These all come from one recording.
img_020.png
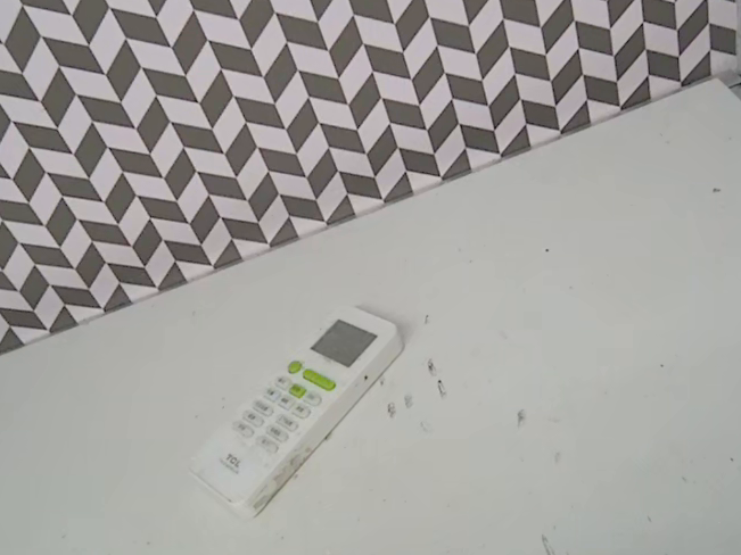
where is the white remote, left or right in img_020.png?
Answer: left
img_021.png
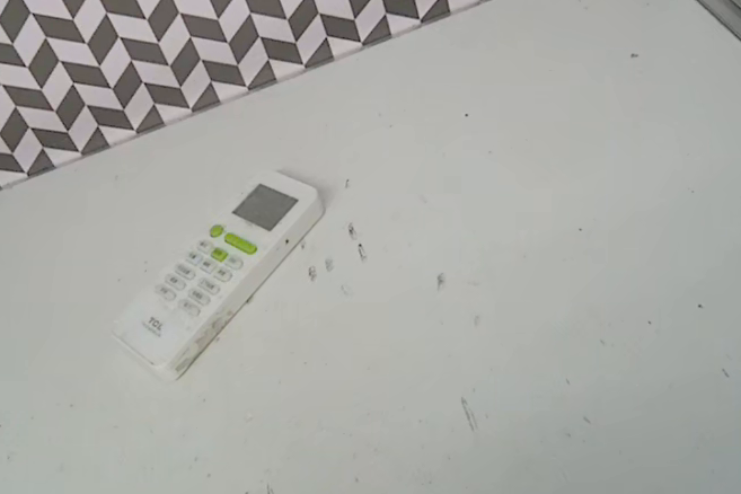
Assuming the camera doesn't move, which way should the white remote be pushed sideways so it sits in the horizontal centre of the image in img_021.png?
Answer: right
